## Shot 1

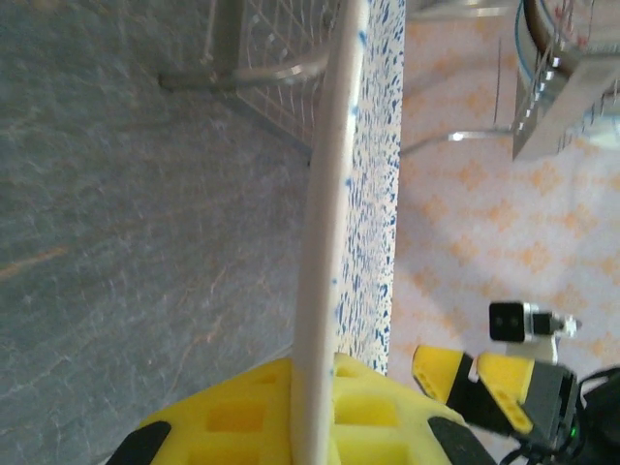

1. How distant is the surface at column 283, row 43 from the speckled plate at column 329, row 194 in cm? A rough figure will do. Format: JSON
{"estimate_cm": 47}
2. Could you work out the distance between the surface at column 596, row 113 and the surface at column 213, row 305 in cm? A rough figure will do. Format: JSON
{"estimate_cm": 49}
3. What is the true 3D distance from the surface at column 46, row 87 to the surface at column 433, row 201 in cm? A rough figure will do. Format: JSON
{"estimate_cm": 66}
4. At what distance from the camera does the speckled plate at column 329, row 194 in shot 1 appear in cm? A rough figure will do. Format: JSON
{"estimate_cm": 7}
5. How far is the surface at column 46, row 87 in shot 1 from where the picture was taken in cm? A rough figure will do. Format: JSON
{"estimate_cm": 25}
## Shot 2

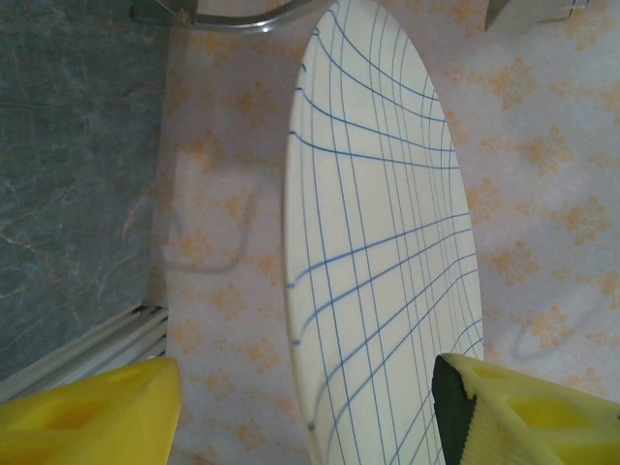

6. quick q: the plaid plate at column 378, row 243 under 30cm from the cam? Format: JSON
{"estimate": true}
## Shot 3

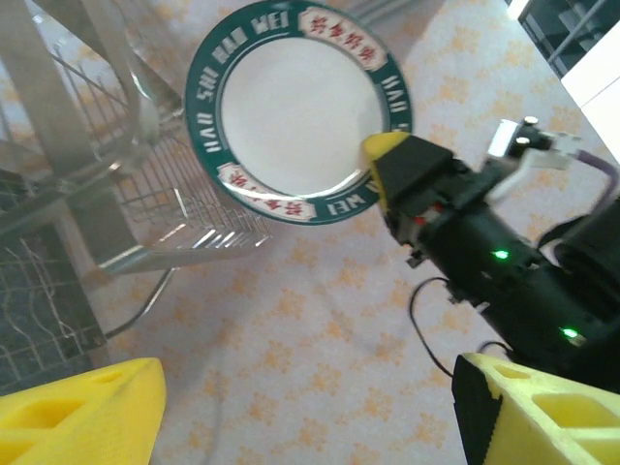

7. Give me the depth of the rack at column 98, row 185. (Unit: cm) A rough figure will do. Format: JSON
{"estimate_cm": 21}
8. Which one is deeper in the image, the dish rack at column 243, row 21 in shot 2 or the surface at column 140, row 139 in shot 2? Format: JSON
{"estimate": "surface at column 140, row 139 in shot 2"}
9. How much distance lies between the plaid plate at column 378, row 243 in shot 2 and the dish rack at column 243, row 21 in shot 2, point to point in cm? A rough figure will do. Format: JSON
{"estimate_cm": 30}
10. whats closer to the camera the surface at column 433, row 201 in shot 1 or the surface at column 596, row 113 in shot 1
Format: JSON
{"estimate": "surface at column 596, row 113 in shot 1"}
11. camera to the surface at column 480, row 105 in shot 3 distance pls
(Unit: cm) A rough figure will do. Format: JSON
{"estimate_cm": 66}
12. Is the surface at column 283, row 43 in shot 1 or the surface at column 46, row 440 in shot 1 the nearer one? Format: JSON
{"estimate": "surface at column 46, row 440 in shot 1"}
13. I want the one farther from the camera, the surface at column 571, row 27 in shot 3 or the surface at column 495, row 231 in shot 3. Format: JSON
{"estimate": "surface at column 571, row 27 in shot 3"}
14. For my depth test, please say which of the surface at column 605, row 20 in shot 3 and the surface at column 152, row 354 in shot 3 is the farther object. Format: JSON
{"estimate": "surface at column 605, row 20 in shot 3"}
